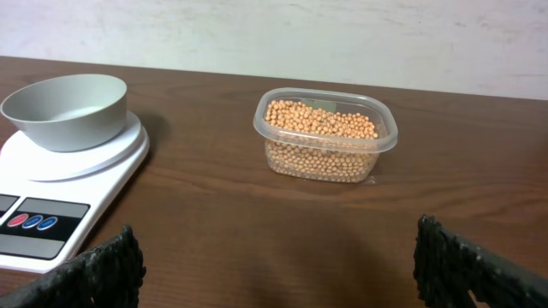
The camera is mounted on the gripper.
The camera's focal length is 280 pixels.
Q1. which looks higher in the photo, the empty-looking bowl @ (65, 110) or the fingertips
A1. the empty-looking bowl @ (65, 110)

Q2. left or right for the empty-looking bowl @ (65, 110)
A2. left

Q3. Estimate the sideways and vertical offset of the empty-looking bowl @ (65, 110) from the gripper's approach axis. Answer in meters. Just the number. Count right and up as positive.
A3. (-0.265, -0.026)

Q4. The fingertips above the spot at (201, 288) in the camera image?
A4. yes

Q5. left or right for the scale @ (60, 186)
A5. left

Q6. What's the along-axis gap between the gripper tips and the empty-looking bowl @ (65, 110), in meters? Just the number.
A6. 0.268

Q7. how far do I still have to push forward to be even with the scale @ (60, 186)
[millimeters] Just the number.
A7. 168

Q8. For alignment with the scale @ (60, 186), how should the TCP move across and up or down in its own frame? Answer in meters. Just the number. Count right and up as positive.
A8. (-0.217, -0.077)

